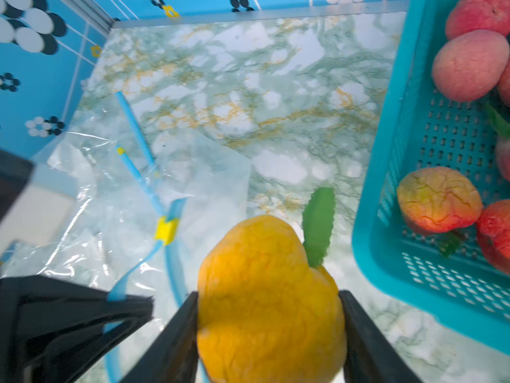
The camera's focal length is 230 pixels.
Operator: How close are the fingertips to the soft yellow-orange peach at [261, 258], distance-wise? Roughly is fine.
Robot: approx. 0.03 m
